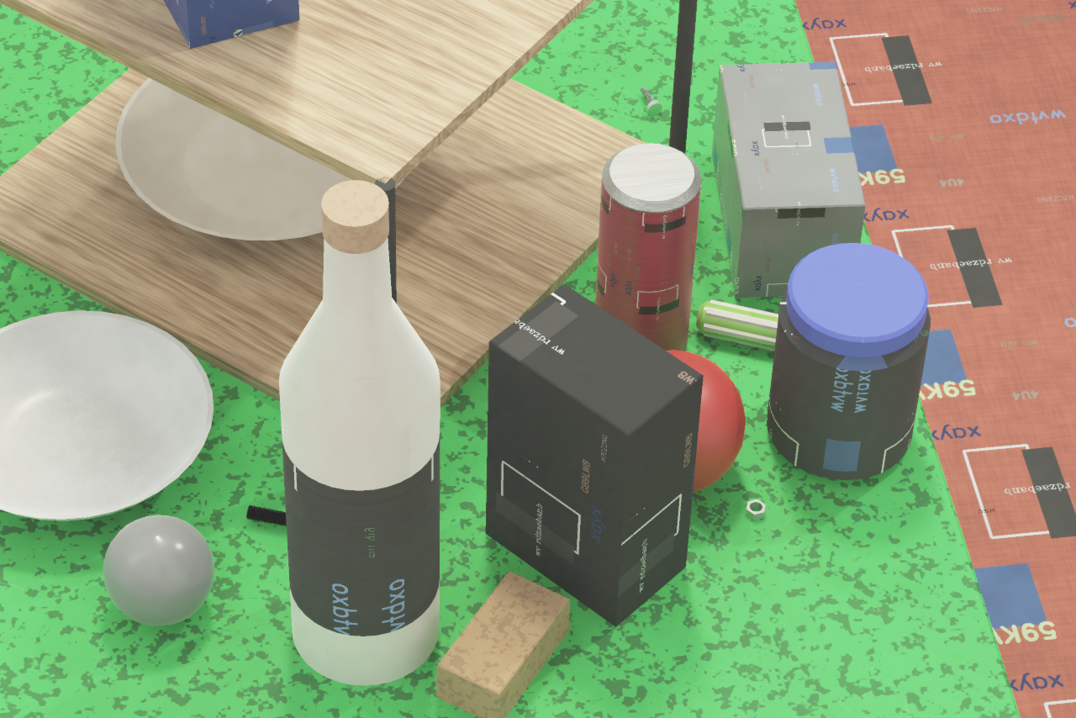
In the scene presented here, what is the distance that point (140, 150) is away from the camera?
1.82m

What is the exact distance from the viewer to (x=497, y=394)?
1.57m

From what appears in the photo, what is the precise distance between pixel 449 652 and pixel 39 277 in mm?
376

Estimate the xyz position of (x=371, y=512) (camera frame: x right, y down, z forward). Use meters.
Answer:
(-0.079, 0.073, 1.485)

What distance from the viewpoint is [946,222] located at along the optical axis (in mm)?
3014

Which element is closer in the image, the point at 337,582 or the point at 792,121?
the point at 337,582

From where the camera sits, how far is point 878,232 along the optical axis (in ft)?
9.85

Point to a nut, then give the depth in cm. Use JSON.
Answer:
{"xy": [755, 505], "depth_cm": 166.9}

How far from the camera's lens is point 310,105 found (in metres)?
1.58

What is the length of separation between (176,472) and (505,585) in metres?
0.19

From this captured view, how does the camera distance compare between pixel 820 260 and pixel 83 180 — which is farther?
pixel 83 180

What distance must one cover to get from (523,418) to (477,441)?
139mm

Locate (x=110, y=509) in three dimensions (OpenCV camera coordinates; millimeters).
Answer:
(-222, 78, 1619)

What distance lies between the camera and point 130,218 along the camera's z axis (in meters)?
1.80

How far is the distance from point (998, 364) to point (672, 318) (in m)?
1.23

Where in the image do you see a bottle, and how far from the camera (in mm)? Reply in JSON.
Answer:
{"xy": [361, 461], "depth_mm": 1459}

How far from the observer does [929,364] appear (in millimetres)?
2882

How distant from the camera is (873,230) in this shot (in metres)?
3.00

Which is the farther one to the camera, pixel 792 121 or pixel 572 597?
pixel 792 121
